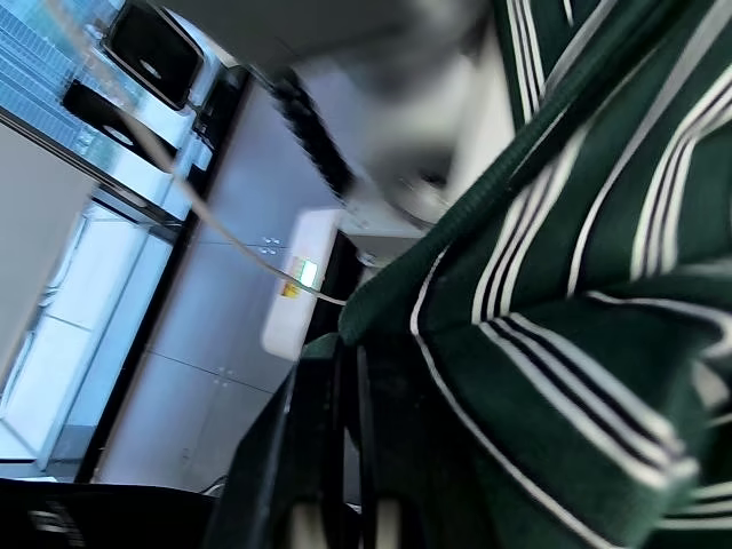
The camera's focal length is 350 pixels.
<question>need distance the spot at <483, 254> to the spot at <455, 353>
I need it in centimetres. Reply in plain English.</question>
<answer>Estimated: 2.7cm.</answer>
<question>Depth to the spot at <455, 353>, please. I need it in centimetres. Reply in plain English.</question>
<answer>Looks like 8.2cm.</answer>
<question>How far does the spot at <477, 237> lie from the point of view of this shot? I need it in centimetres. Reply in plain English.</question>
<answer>The spot at <477, 237> sits about 8.9cm away.</answer>
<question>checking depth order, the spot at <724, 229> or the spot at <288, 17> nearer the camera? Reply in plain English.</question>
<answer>The spot at <724, 229>.</answer>
